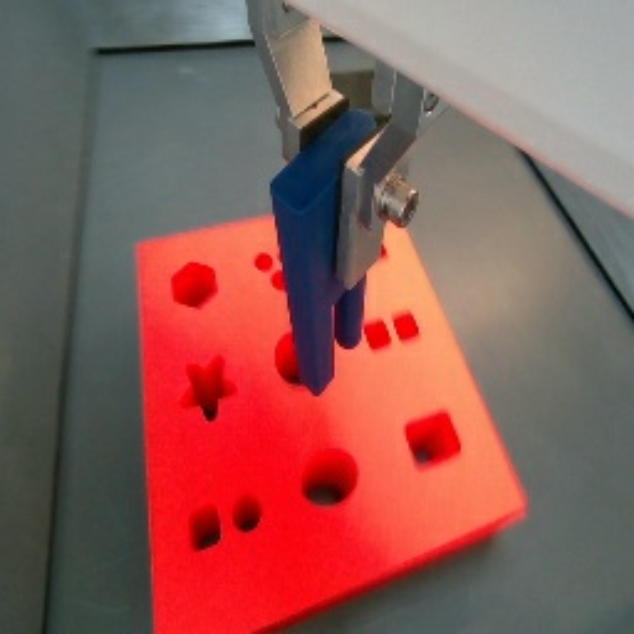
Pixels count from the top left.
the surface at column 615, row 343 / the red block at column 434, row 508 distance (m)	0.268
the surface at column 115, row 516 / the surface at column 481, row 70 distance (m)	0.296
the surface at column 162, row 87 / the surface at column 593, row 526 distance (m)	0.575
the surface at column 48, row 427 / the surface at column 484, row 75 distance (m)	0.320
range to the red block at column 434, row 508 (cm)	24.1
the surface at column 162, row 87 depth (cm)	50.3
